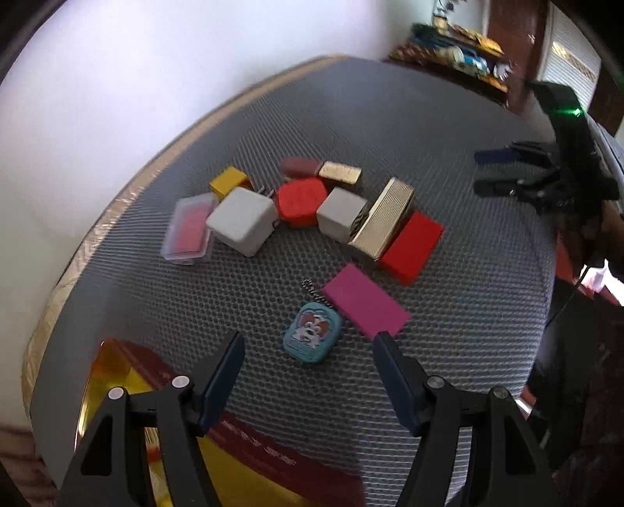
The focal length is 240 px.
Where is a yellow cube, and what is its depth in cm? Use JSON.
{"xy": [233, 178], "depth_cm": 21.5}
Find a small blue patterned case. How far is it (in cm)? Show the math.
Location: (312, 333)
Endpoints: (297, 358), (328, 307)
Size in pixels = √((328 − 297)² + (358 − 307)²) = 60 px
Actual size ≈ 4.1 cm
Depth = focal length × actual size ÷ size in pixels = 240 × 4.1 ÷ 60 = 16.4 cm
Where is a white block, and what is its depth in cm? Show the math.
Location: (243, 218)
Endpoints: (225, 243), (263, 195)
Size in pixels = √((263 − 225)² + (243 − 195)²) = 61 px
Actual size ≈ 5.3 cm
Depth = focal length × actual size ÷ size in pixels = 240 × 5.3 ÷ 61 = 20.9 cm
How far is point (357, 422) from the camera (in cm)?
14.1
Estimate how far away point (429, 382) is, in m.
0.07
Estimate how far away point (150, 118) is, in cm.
28.0
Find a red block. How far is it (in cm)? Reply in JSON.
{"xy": [412, 247], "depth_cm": 17.9}
